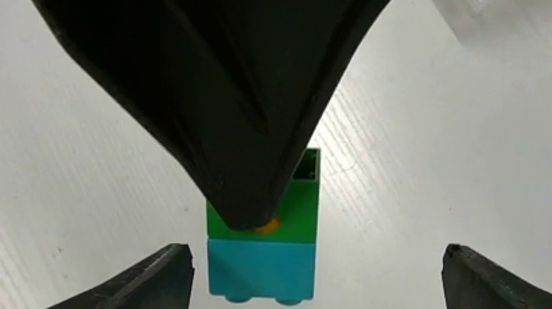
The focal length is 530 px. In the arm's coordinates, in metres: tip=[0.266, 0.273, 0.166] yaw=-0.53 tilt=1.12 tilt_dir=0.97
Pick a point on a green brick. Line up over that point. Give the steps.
Green brick: at (299, 204)
Spot straight below the gripper: (312, 257)
Error right in the image ≈ -0.004 m
Error up in the image ≈ 0.014 m
Image right, in the arm's axes = (cos(yaw), sin(yaw)) = (cos(-0.53), sin(-0.53)) = (0.863, -0.506)
Image up, in the arm's axes = (-sin(yaw), cos(yaw)) = (0.506, 0.863)
Move = error right × image right + error up × image up = -0.004 × (0.863, -0.506) + 0.014 × (0.506, 0.863) = (0.004, 0.014) m
New position = tip + move = (0.266, 0.273) + (0.004, 0.014) = (0.270, 0.287) m
Length of the move = √(0.004² + 0.014²) = 0.015 m
Lined up before the move (within 0.02 m)? 0.015 < 0.02, so yes
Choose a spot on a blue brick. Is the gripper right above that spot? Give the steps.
Blue brick: at (248, 270)
Spot straight below the gripper: (312, 257)
Error right in the image ≈ -0.018 m
Error up in the image ≈ -0.003 m
Image right, in the arm's axes = (cos(yaw), sin(yaw)) = (cos(-0.53), sin(-0.53)) = (0.863, -0.506)
Image up, in the arm's axes = (-sin(yaw), cos(yaw)) = (0.506, 0.863)
Move = error right × image right + error up × image up = -0.018 × (0.863, -0.506) + (-0.003) × (0.506, 0.863) = (-0.017, 0.007) m
New position = tip + move = (0.266, 0.273) + (-0.017, 0.007) = (0.249, 0.280) m
Length of the move = √((-0.017)² + 0.007²) = 0.018 m
Lined up (within 0.02 m)? 0.018 < 0.02, so yes
